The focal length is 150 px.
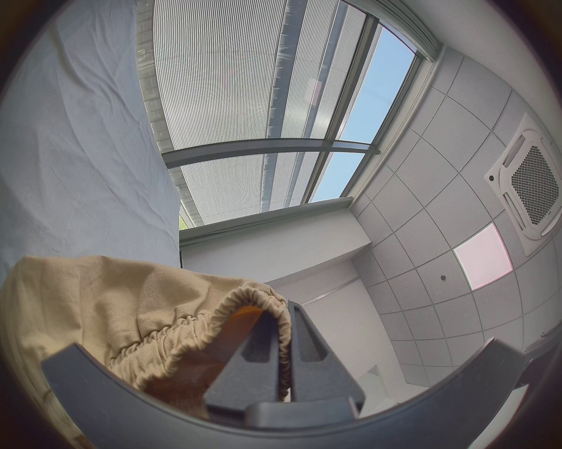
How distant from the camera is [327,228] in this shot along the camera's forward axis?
2.378m

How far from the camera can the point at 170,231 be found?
920mm

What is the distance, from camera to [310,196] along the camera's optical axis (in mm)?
2342

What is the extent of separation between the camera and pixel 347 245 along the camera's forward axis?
2302mm

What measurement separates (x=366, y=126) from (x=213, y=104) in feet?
5.808

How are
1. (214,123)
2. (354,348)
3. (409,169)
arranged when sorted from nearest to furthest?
(214,123)
(409,169)
(354,348)

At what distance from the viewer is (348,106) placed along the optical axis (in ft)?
4.149

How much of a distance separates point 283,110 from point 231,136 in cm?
51.3

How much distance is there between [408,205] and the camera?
1.648 meters

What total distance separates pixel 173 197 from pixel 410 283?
3.102 m

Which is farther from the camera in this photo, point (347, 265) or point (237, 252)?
point (347, 265)

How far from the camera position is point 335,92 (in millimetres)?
1105

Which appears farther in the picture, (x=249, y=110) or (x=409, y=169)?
(x=409, y=169)

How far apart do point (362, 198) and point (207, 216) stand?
2426 mm

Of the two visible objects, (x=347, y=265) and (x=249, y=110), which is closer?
(x=249, y=110)

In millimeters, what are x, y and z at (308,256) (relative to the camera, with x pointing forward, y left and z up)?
(2082, -388, -437)

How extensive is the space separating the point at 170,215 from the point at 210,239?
2.845 feet

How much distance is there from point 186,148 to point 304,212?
5.687 feet

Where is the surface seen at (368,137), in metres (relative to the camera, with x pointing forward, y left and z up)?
(1.744, -1.220, 1.218)

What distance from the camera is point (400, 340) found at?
1877 millimetres

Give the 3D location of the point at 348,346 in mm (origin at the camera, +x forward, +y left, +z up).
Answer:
(2089, -1197, -2148)

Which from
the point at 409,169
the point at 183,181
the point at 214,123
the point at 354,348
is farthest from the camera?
the point at 354,348

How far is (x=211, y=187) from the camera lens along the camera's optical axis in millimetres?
1441
